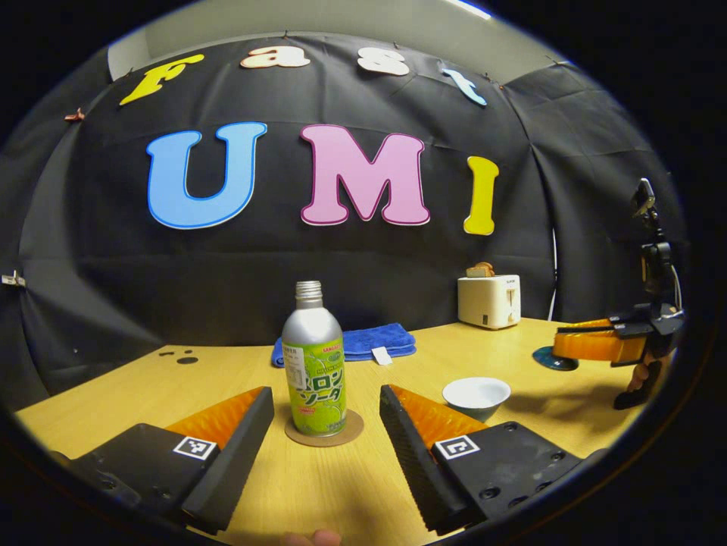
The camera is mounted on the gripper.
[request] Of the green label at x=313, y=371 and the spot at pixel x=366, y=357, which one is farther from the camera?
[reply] the spot at pixel x=366, y=357
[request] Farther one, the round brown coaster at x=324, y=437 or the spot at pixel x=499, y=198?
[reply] the spot at pixel x=499, y=198
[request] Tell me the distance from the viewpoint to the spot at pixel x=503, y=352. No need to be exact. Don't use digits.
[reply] four hundred twenty millimetres
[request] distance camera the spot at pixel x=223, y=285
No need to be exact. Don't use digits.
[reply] four hundred forty-nine millimetres
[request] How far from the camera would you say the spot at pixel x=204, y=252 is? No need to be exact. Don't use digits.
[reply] four hundred twenty-five millimetres
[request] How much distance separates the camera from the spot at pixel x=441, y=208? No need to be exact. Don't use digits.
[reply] six hundred ten millimetres
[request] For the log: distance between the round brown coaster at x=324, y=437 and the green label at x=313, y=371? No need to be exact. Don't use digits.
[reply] one hundred millimetres
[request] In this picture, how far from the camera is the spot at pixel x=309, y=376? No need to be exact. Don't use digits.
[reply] two hundred five millimetres
